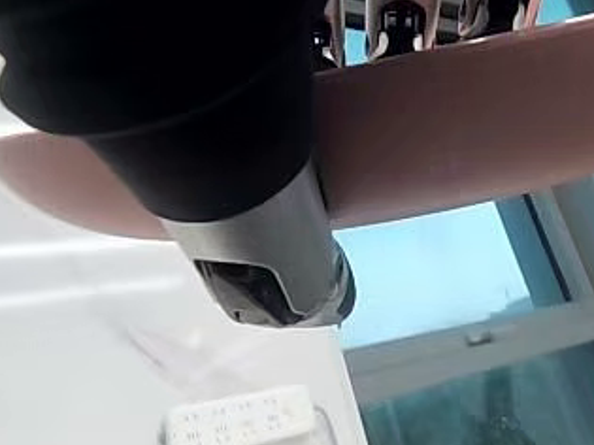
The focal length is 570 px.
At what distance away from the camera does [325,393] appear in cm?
83.8

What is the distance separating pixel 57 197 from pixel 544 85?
0.277 feet

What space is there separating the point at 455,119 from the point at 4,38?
60 millimetres

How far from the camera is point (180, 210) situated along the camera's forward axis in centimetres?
7.7

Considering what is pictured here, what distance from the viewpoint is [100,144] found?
0.068m

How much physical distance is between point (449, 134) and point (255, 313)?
4.7 centimetres

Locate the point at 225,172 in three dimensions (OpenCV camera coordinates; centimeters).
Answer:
(-0.9, -0.6, 7.1)

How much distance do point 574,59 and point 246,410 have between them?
75.6 cm

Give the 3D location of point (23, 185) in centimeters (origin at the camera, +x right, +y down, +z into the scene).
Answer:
(-5.1, -0.7, 10.6)

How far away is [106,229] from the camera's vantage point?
110 millimetres

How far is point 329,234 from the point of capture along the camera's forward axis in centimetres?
10.1

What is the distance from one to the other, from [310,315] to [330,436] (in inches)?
30.56

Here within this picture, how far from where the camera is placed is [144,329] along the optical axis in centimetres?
73.8

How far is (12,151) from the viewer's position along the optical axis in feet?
0.329

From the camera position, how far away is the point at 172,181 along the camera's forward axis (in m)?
0.072

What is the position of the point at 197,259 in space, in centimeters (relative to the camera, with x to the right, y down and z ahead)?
(-1.6, 0.6, 9.2)

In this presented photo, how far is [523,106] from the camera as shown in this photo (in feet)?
0.273

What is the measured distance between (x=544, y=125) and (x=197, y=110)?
0.177 ft
